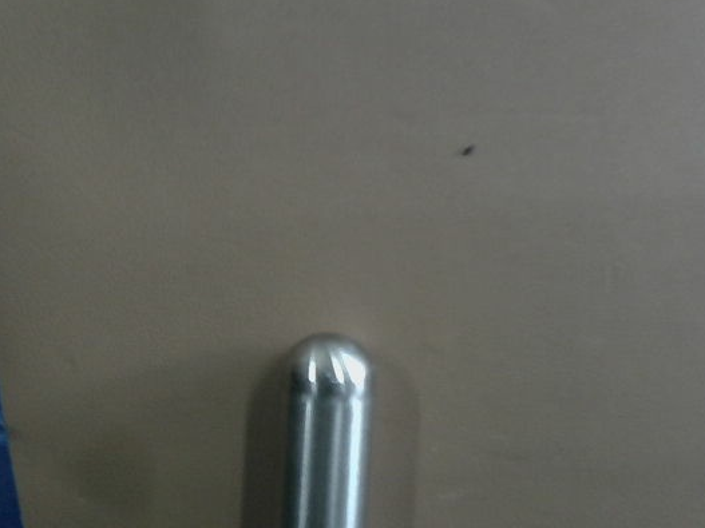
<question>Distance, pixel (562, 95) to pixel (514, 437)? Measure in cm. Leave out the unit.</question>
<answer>9.3</answer>
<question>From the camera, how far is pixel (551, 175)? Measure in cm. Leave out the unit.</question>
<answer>16.2</answer>
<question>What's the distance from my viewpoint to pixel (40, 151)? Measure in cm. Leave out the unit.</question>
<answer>16.4</answer>
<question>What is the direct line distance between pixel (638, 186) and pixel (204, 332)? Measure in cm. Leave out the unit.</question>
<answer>12.2</answer>
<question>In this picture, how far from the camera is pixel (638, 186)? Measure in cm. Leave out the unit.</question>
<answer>16.2</answer>
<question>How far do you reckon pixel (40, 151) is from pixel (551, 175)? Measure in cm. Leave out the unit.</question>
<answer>13.3</answer>
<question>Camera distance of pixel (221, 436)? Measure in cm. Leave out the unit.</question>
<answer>17.5</answer>
